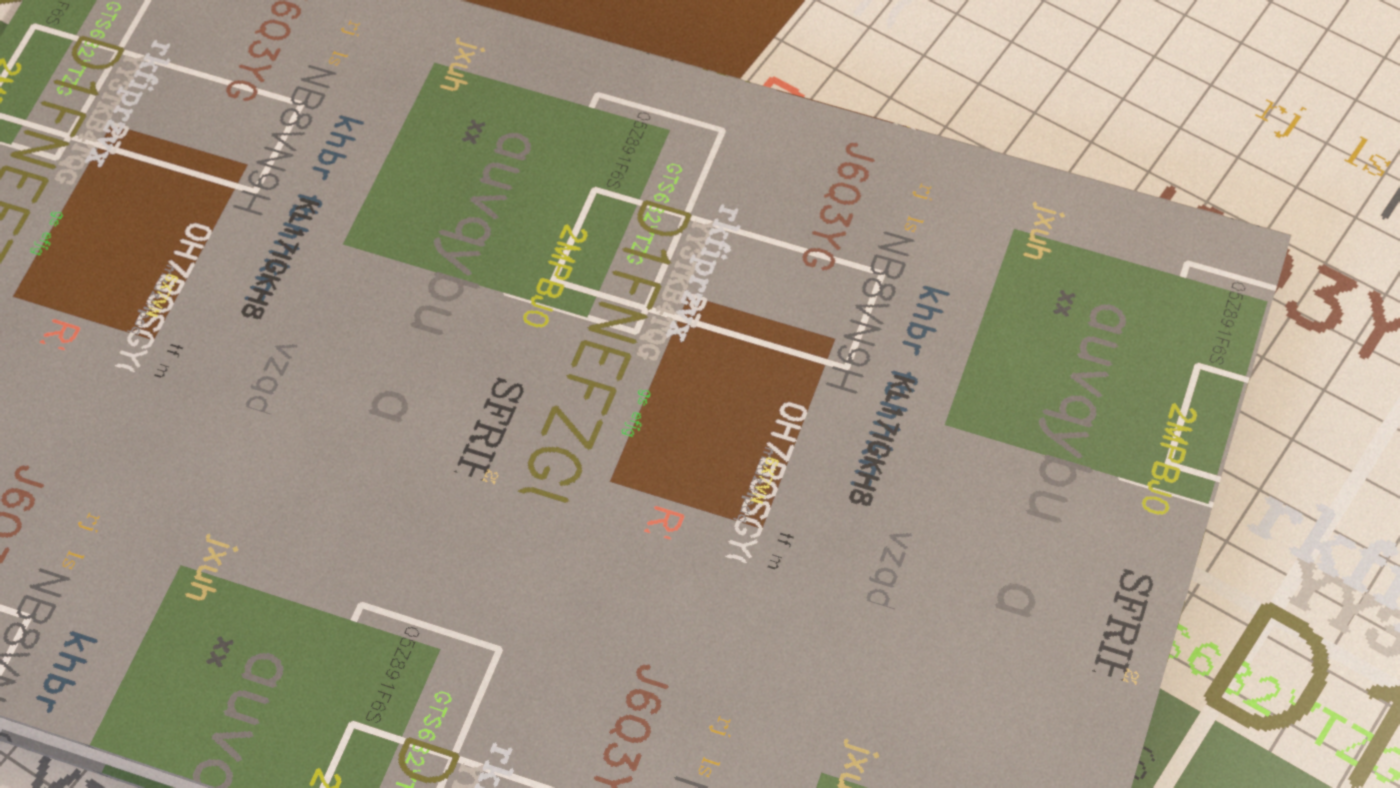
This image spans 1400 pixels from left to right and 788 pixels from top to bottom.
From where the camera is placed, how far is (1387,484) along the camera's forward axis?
443 millimetres

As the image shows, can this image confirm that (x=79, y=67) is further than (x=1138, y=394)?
Yes

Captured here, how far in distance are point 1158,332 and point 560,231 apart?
9.7 cm

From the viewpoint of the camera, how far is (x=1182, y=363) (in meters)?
0.44

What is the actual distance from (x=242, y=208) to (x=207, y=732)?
9.3 cm

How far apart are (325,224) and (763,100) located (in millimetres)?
76

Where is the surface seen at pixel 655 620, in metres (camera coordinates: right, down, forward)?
(-0.007, 0.034, 0.417)

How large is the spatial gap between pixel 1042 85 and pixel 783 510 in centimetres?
10.2

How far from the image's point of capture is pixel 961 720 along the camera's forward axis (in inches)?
16.10

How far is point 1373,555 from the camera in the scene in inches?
17.17

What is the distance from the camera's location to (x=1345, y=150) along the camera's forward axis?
0.48 meters

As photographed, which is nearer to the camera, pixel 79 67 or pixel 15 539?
pixel 15 539

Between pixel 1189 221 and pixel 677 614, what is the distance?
0.360ft

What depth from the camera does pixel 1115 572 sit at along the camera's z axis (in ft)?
1.38

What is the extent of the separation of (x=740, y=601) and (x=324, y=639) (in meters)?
0.06

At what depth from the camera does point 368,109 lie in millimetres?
466

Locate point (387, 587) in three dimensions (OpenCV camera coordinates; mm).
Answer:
(-47, 29, 420)

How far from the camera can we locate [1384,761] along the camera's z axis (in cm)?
41.8

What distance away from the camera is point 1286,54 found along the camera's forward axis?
1.600ft

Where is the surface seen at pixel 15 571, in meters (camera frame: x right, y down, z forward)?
(-0.103, 0.027, 0.421)
